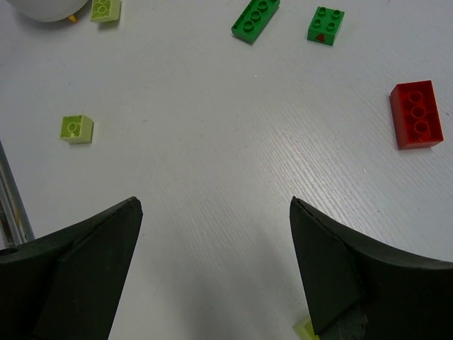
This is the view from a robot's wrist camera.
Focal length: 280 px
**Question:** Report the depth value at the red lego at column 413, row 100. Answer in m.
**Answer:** 0.279 m

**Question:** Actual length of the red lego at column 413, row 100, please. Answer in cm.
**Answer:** 6.7 cm

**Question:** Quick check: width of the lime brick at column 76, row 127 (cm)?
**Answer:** 3.8 cm

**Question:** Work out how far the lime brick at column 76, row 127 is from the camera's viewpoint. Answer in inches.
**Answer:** 13.9 in

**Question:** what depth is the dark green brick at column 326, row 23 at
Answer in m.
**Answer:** 0.314 m

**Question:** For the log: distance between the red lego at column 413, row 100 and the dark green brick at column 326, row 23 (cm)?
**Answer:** 12.9 cm

